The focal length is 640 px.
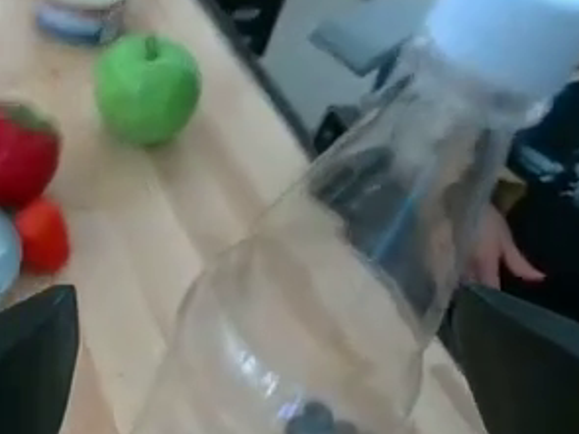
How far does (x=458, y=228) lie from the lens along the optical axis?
0.528ft

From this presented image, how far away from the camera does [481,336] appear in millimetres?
104

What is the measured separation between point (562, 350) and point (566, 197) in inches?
24.58

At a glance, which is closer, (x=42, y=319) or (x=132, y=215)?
(x=42, y=319)

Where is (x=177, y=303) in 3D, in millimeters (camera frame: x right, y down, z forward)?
(-71, 55, 399)

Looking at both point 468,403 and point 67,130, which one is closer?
point 468,403

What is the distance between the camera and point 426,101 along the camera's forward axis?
0.15 m

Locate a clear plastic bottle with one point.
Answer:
(368, 270)

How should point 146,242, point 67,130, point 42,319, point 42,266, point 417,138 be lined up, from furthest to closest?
1. point 67,130
2. point 146,242
3. point 42,266
4. point 417,138
5. point 42,319

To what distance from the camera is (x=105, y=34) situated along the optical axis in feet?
1.81

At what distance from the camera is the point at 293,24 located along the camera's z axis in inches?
42.26

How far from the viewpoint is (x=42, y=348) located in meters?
0.09

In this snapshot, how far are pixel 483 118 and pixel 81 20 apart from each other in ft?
1.54

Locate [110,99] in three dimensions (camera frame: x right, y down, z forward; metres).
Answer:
(-0.129, -0.085, 0.444)

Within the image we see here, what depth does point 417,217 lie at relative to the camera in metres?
0.16

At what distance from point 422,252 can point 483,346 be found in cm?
6.0

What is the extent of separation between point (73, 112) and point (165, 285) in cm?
17.5

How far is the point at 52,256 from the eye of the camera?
36.7 cm
